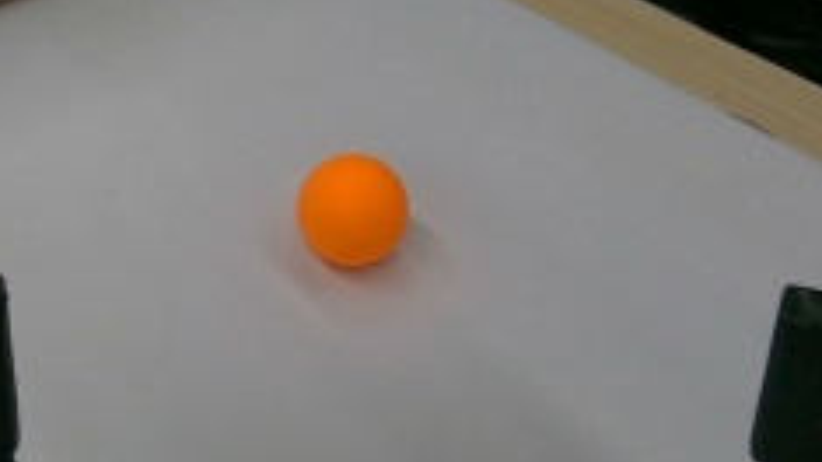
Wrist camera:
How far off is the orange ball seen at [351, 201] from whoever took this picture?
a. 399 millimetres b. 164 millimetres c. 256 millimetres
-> c. 256 millimetres
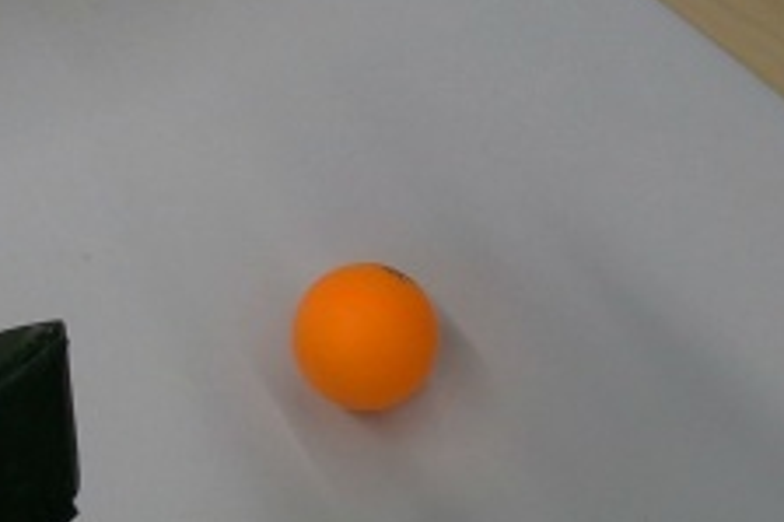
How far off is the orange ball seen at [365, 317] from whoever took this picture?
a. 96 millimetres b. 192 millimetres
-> b. 192 millimetres
